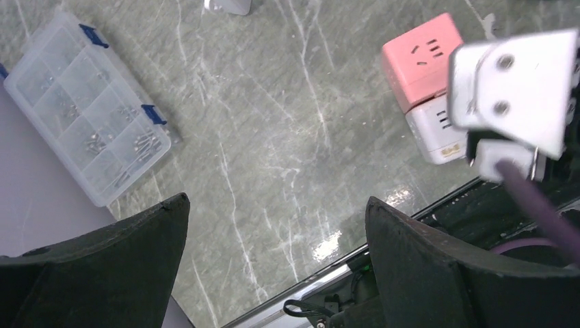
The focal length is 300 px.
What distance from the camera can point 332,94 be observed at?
333 millimetres

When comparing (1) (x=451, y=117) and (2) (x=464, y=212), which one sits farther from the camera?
(2) (x=464, y=212)

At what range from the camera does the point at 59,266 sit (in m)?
0.065

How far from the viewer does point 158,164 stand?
0.392 metres

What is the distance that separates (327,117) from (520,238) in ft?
0.784

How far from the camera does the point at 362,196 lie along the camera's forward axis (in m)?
0.344

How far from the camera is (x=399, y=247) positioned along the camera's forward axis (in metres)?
0.101

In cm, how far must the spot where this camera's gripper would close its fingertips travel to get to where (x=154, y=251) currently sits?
6.1

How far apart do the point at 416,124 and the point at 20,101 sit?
46.9 cm

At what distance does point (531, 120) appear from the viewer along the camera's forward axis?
12.8 centimetres

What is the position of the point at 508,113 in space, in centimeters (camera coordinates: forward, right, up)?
(13.1, 9.8, 2.4)

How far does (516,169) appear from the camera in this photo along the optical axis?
0.135m

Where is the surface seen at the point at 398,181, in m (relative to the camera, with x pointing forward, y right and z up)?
(0.333, 0.123, -0.018)

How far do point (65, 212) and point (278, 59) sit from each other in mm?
353

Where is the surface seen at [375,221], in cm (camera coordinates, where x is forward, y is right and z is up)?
(12.9, 3.8, -2.4)

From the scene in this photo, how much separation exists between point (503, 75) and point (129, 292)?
0.169 meters

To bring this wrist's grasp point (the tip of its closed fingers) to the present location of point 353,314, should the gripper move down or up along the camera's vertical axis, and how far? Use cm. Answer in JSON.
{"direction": "down", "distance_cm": 10.7}

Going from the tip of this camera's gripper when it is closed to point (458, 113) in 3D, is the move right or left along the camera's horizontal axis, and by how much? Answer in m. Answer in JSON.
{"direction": "right", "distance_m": 0.087}

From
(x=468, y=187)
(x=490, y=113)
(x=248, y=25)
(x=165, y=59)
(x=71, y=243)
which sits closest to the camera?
(x=71, y=243)

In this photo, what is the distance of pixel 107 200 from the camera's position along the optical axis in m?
0.370

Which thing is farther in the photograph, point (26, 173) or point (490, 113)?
point (26, 173)

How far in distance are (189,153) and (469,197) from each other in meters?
0.334

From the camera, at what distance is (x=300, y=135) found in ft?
1.140

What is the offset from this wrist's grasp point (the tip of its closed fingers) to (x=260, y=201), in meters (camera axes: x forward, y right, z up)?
(0.221, -0.029, -0.027)

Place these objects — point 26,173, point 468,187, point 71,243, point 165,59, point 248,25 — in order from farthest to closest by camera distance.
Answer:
point 26,173 → point 165,59 → point 248,25 → point 468,187 → point 71,243

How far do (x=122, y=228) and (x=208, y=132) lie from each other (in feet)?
0.938
